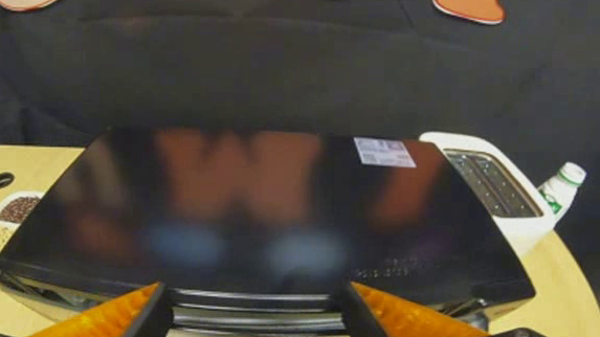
How far back from the lens is the white appliance at pixel <496, 186>? No need to be exact. -> About 40 cm.
The black toaster oven at pixel <261, 212> and the spot at <84, 178>: distance? No need to be exact. -> About 14 cm.
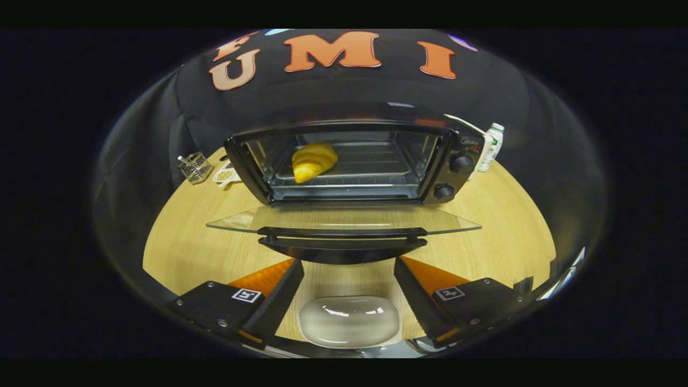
How far back from the lens is the croissant at pixel <313, 161>? No need to be exact. -> About 31 cm.
The spot at <252, 291> and the croissant at pixel <313, 161>: distance? No need to be exact. -> About 27 cm.
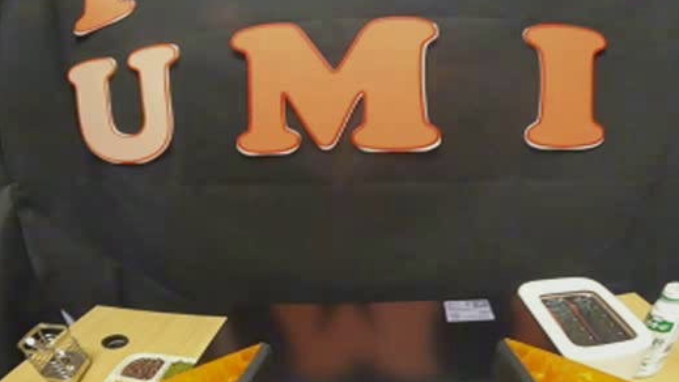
How far back from the lens is the white slot toaster at pixel <584, 323>? No need to be exact. -> About 47 cm.
The small white bottle at pixel <665, 327> and the white slot toaster at pixel <584, 323>: distance? No need to be exact. -> About 13 cm.
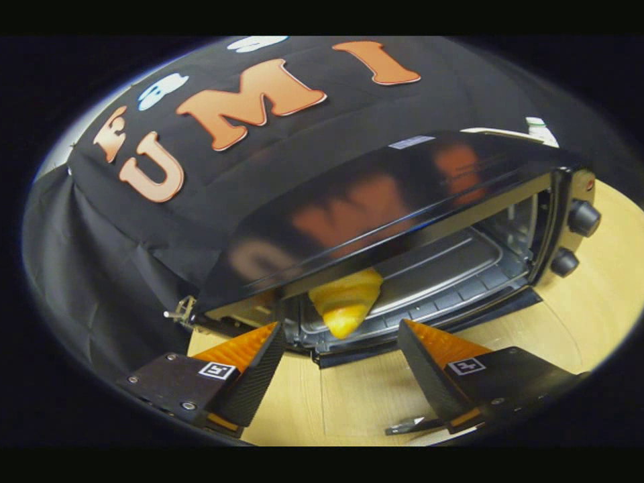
How far back from the lens is the food at pixel <345, 302>? No need to be exact. -> About 23 cm.
The food at pixel <345, 302> and the toaster oven at pixel <415, 221>: distance? No need to be exact. -> About 15 cm.
